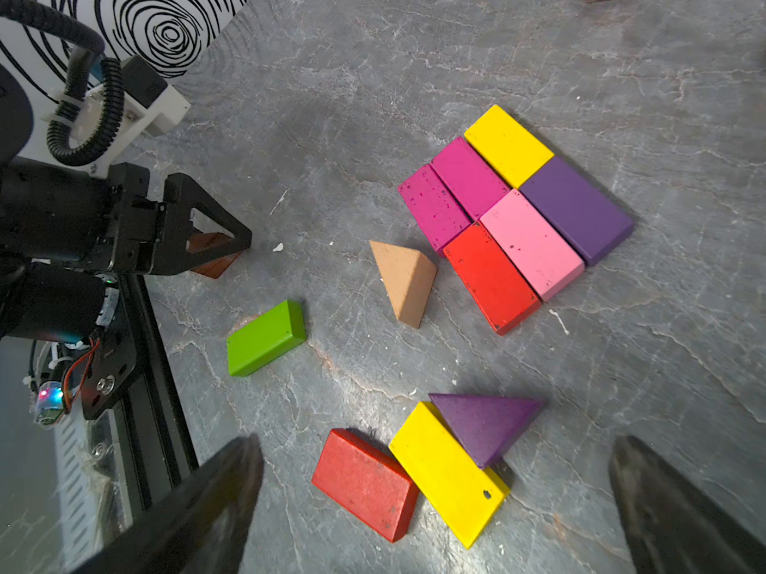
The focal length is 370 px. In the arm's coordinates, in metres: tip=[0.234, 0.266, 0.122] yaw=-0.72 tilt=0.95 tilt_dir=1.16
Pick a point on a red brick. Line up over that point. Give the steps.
Red brick: at (365, 483)
Where the gripper would land: (514, 442)
Offset right in the picture ≈ -0.086 m
Offset up in the picture ≈ -0.021 m
Picture right, in the arm's axes = (cos(yaw), sin(yaw)) = (cos(-0.72), sin(-0.72)) = (0.752, -0.659)
Picture up, in the arm's axes = (-sin(yaw), cos(yaw)) = (0.659, 0.752)
Move = offset right · picture right + offset up · picture up = -0.086 · (0.752, -0.659) + (-0.021) · (0.659, 0.752) = (-0.079, 0.041) m
Goal = tip + move = (0.234, 0.266) + (-0.079, 0.041) = (0.155, 0.307) m
Length of the move = √((-0.079)² + 0.041²) = 0.089 m
Lined up before the move (within 0.02 m)? 0.089 ≥ 0.02, so no
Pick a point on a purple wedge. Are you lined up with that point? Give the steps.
Purple wedge: at (483, 424)
Where the gripper would land: (514, 442)
Offset right in the picture ≈ -0.013 m
Offset up in the picture ≈ 0.007 m
Picture right, in the arm's axes = (cos(yaw), sin(yaw)) = (cos(-0.72), sin(-0.72)) = (0.752, -0.659)
Picture up, in the arm's axes = (-sin(yaw), cos(yaw)) = (0.659, 0.752)
Move = offset right · picture right + offset up · picture up = -0.013 · (0.752, -0.659) + 0.007 · (0.659, 0.752) = (-0.005, 0.014) m
Goal = tip + move = (0.234, 0.266) + (-0.005, 0.014) = (0.229, 0.280) m
Length of the move = √((-0.005)² + 0.014²) = 0.015 m
Lined up (within 0.02 m)? 0.015 < 0.02, so yes
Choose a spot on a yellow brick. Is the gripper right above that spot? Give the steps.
Yellow brick: at (447, 477)
Where the gripper would land: (514, 442)
Offset right in the picture ≈ -0.038 m
Offset up in the picture ≈ -0.016 m
Picture right, in the arm's axes = (cos(yaw), sin(yaw)) = (cos(-0.72), sin(-0.72)) = (0.752, -0.659)
Picture up, in the arm's axes = (-sin(yaw), cos(yaw)) = (0.659, 0.752)
Move = offset right · picture right + offset up · picture up = -0.038 · (0.752, -0.659) + (-0.016) · (0.659, 0.752) = (-0.039, 0.013) m
Goal = tip + move = (0.234, 0.266) + (-0.039, 0.013) = (0.195, 0.279) m
Length of the move = √((-0.039)² + 0.013²) = 0.041 m
Lined up (within 0.02 m)? 0.041 ≥ 0.02, so no
